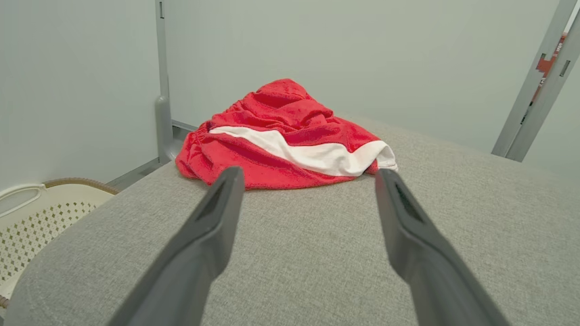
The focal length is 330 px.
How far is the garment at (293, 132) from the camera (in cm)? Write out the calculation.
Real size ≈ 20.6 cm
Edges: (181, 149), (356, 124)
Size in pixels = √((356 − 181)² + (149 − 124)²) = 177 px
Distance from the camera = focal length × real size ÷ size in pixels = 330 × 20.6 ÷ 177 = 38.4 cm
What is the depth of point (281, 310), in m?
0.225
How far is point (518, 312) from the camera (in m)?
0.238
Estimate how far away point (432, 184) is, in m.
0.372
